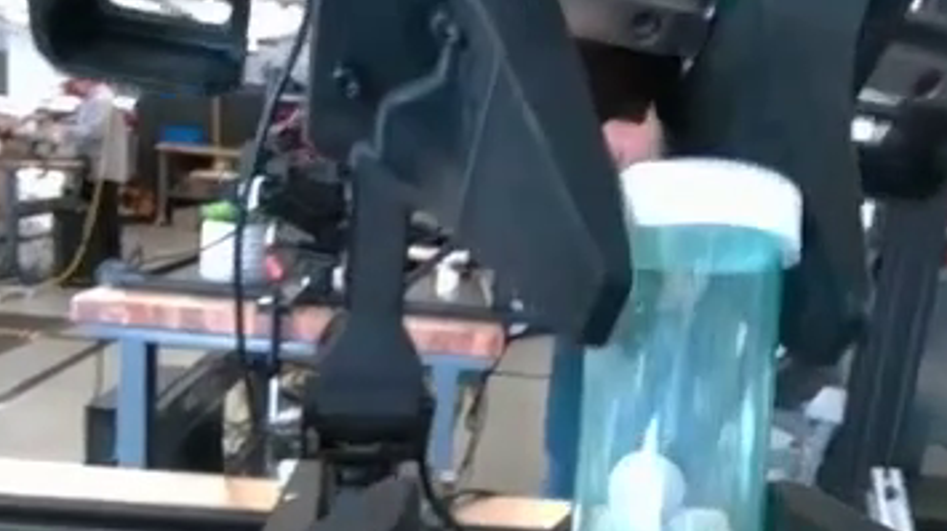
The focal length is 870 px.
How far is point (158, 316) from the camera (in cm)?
155.2
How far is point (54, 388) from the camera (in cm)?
352.5
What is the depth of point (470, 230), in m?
0.12
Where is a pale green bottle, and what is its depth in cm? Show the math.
Location: (670, 486)
Opposite edges: (580, 436), (766, 456)
Span in pixels = sqrt((766 - 580)**2 + (456 - 436)**2) = 187 px
True span ~ 2.2 cm
Distance from the camera = focal length * true span / span in pixels = 870 * 2.2 / 187 = 10.2 cm
